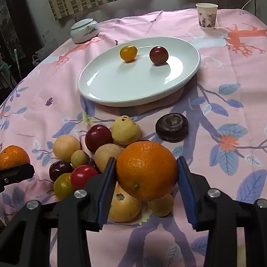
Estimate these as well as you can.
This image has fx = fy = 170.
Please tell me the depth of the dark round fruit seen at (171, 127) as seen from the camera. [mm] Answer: It's about 219 mm away.
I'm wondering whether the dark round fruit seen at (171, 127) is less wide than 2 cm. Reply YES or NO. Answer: NO
